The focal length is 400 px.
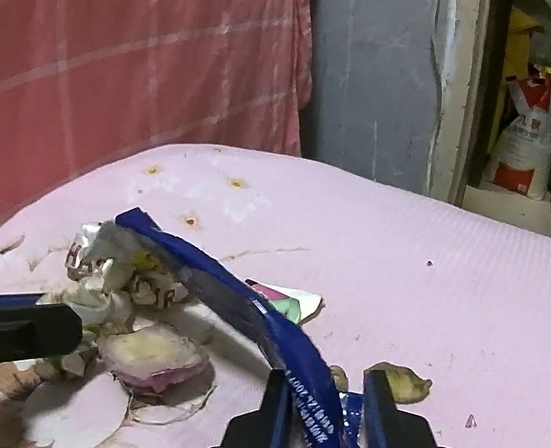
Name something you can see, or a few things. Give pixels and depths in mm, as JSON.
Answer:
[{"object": "pink worktop", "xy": [522, 333], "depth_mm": 149}, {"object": "blue packet", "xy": [261, 326], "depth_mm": 115}]

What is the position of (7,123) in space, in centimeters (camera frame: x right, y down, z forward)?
(-21.6, -8.7, 26.4)

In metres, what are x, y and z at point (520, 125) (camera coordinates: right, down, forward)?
(0.871, -0.388, 1.239)

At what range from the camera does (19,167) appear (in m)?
0.288

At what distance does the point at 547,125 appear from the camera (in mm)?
1191

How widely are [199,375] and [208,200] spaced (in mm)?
139

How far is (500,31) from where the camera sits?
1100 millimetres

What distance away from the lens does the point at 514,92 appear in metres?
1.223

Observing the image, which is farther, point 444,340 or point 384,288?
point 384,288

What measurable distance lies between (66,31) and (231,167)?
191mm

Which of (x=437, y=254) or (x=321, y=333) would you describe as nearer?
(x=321, y=333)

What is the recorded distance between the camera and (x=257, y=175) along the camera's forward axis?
0.285 metres

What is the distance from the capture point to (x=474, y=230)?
22.7 centimetres

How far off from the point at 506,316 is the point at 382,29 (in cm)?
54.6

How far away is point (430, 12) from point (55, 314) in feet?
2.012

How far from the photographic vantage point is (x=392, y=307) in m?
0.173

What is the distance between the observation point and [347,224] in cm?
23.7

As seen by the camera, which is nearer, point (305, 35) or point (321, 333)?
point (321, 333)
